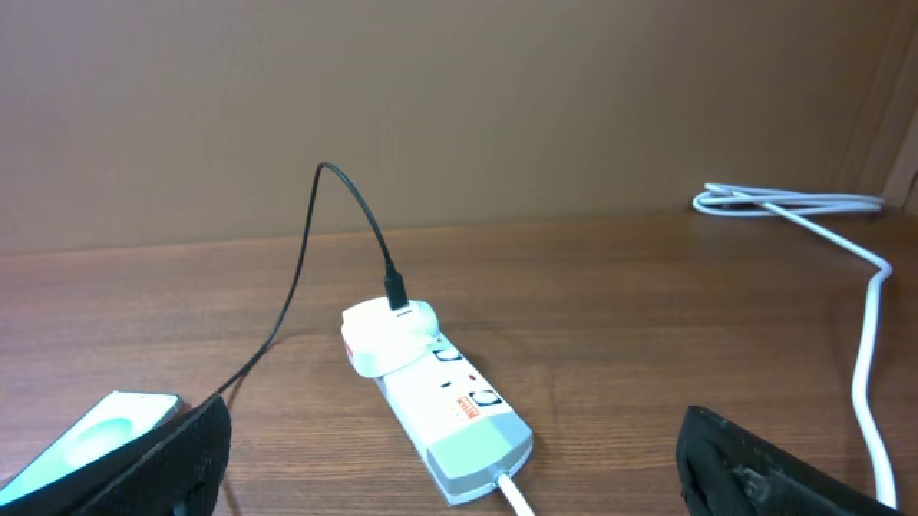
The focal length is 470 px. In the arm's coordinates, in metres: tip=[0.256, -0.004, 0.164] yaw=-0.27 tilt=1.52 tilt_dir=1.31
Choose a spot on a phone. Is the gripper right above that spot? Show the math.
Phone: pixel (125, 414)
Going straight down, the gripper lands: below the picture
Offset right in the picture ≈ -0.257 m
Offset up in the picture ≈ 0.179 m
Picture right, in the arm's axes = (cos(yaw), sin(yaw)) = (cos(-0.27), sin(-0.27)) = (0.964, -0.267)
Picture up, in the arm's axes = (-sin(yaw), cos(yaw)) = (0.267, 0.964)
Move = offset right × picture right + offset up × picture up = -0.257 × (0.964, -0.267) + 0.179 × (0.267, 0.964) = (-0.200, 0.241) m
Goal = tip + move = (0.256, -0.004) + (-0.200, 0.241) = (0.056, 0.237) m
Distance to move = √((-0.200)² + 0.241²) = 0.313 m
Lined up (within 0.02 m)? 0.313 ≥ 0.02, so no
